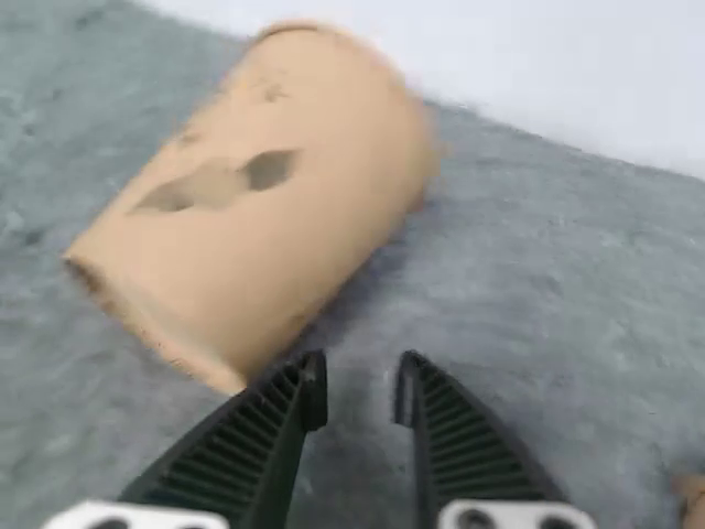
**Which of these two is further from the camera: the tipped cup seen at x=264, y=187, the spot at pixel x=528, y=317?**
the spot at pixel x=528, y=317

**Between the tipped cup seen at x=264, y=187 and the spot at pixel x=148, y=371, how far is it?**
approx. 0.075 m

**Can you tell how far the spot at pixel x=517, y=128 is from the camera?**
approx. 0.239 m

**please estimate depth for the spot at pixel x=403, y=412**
approx. 0.122 m

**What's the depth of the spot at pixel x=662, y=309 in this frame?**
approx. 0.194 m

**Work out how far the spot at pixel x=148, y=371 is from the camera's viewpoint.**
approx. 0.156 m

